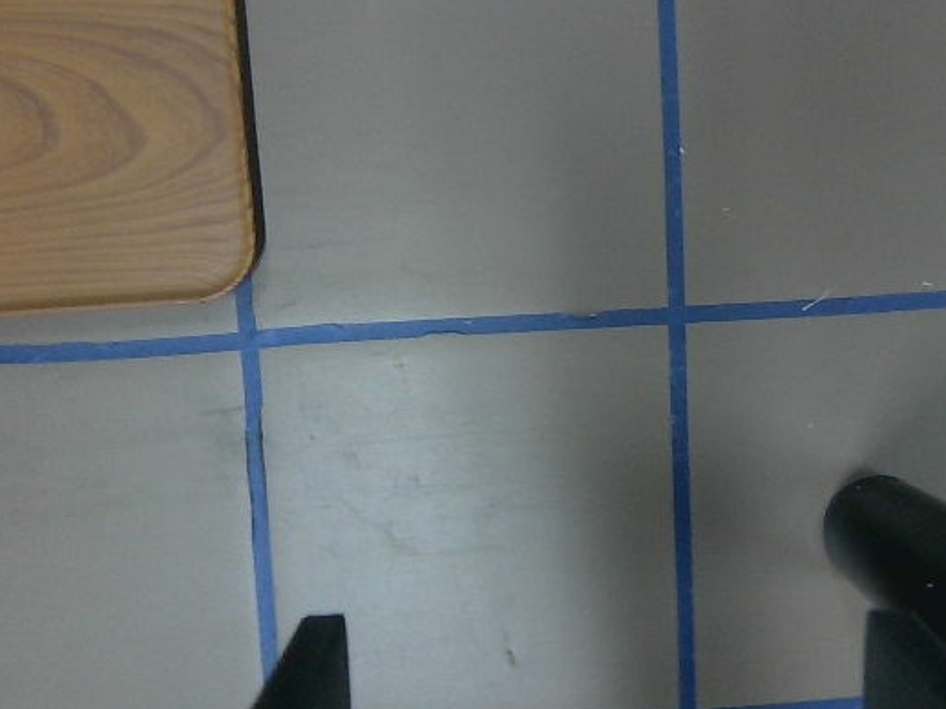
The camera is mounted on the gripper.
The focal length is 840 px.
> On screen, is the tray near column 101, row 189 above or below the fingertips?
above
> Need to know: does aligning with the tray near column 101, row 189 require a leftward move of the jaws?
yes
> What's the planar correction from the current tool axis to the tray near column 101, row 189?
250 millimeters to the left, 101 millimeters up
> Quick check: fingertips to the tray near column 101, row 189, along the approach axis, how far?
~314 millimeters
